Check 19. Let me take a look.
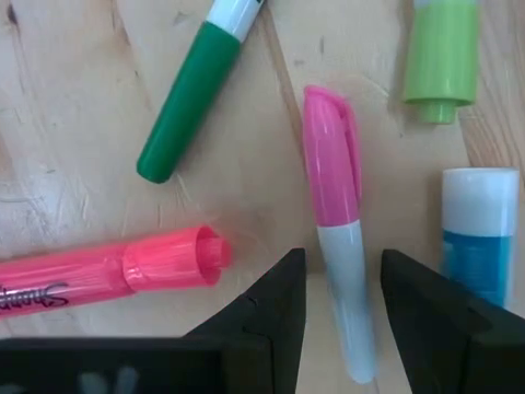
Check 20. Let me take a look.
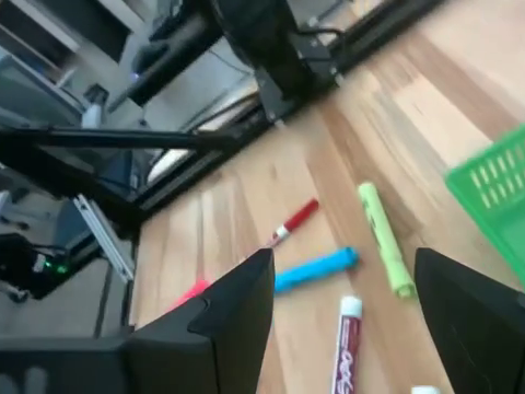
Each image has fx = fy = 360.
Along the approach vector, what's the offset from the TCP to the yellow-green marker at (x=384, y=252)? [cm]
Approx. 17.2 centimetres.
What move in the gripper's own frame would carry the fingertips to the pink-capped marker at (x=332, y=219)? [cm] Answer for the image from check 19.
0.5 centimetres to the left, 1.9 centimetres up and 1.3 centimetres back.
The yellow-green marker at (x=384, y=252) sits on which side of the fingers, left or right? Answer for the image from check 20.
Right for the yellow-green marker at (x=384, y=252).
